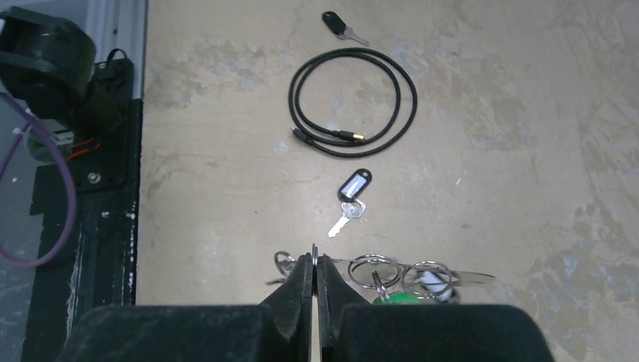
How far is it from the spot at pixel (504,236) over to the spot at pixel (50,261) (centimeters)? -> It comes to 50.4 cm.
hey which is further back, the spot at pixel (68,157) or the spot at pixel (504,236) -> The spot at pixel (68,157) is further away.
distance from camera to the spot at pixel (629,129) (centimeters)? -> The camera is 40.9 cm from the spot at pixel (629,129).
